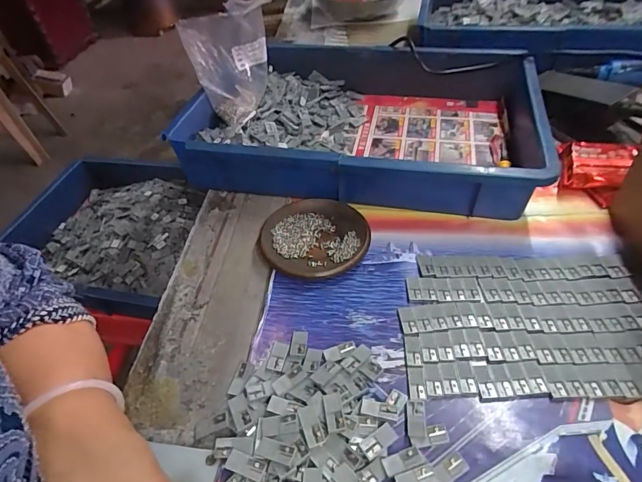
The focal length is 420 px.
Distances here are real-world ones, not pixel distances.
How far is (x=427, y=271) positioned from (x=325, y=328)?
0.393 ft

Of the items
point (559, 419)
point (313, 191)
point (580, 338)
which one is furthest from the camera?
point (313, 191)

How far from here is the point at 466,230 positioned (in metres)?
0.455

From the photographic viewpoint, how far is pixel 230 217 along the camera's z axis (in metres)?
0.496

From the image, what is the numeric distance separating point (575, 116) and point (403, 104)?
0.232 metres

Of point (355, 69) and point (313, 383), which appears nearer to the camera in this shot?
point (313, 383)

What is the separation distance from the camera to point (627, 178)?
0.421 m

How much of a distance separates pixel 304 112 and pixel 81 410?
0.487 metres

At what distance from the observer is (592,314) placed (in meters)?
0.369

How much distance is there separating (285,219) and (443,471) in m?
0.284

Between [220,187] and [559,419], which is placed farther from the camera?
[220,187]

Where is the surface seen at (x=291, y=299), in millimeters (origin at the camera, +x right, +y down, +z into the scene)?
(-29, 57, 407)

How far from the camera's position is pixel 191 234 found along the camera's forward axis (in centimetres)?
48.4

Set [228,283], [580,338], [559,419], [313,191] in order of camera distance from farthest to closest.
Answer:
[313,191], [228,283], [580,338], [559,419]

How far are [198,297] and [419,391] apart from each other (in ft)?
0.745

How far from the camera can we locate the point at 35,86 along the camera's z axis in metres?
2.340

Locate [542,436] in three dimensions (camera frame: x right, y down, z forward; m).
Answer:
(0.163, 0.144, 0.306)

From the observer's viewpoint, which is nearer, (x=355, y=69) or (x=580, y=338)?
(x=580, y=338)

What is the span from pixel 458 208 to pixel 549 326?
0.502 ft

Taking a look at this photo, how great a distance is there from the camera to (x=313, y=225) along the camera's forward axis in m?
0.465

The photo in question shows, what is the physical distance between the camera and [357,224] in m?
0.461

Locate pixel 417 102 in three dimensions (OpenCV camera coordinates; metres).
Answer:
(0.150, -0.215, 0.646)

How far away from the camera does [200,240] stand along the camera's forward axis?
1.551ft
